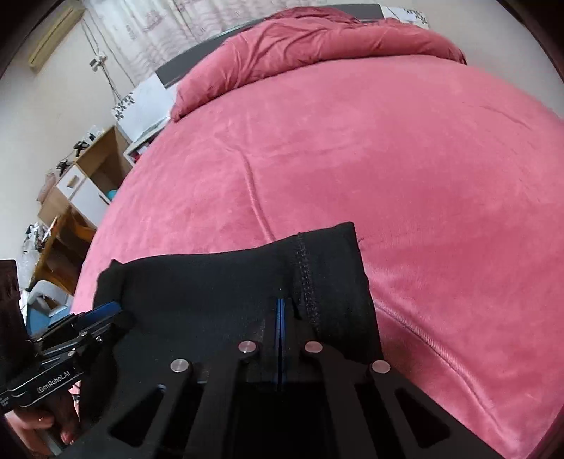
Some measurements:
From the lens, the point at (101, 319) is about 12.8 centimetres away.
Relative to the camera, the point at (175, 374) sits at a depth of 6.1 centimetres.
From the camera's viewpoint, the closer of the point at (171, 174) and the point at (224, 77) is the point at (171, 174).
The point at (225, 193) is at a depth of 30.1 centimetres.
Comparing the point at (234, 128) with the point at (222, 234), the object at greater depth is the point at (234, 128).
